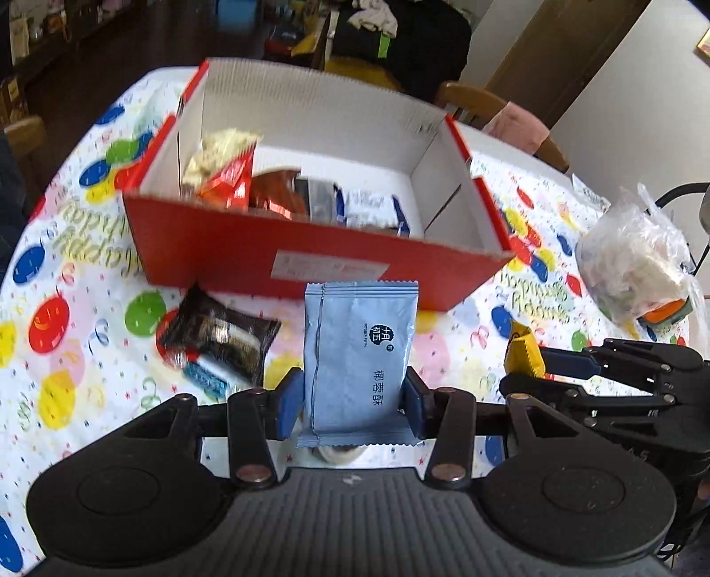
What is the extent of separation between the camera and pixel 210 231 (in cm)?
18.6

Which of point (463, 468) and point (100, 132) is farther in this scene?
point (100, 132)

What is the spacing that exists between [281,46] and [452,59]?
1248 mm

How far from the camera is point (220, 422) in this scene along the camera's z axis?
91mm

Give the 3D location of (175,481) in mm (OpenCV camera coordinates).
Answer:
(-35, 37, 51)

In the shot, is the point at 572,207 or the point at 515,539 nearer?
the point at 515,539

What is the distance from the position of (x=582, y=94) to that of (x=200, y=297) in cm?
145.1

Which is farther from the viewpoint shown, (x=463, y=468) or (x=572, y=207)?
(x=572, y=207)

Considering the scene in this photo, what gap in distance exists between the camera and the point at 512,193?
20.25 inches

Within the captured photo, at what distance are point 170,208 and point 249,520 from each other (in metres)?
0.171

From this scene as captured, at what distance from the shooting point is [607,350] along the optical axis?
0.179m

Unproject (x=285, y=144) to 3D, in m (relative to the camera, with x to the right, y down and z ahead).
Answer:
(-0.079, -0.181, 0.364)

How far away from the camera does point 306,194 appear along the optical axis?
31.3cm

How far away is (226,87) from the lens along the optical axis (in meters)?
0.286

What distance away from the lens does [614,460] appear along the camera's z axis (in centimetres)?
5.0

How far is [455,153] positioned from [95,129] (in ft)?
1.477

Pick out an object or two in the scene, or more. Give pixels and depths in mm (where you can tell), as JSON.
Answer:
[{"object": "table", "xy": [67, 355]}, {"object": "red box", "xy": [311, 262], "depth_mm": 226}, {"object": "black packet", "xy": [222, 337], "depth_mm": 222}, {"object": "blue packet", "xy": [360, 355], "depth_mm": 142}]

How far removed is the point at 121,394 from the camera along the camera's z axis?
194 millimetres
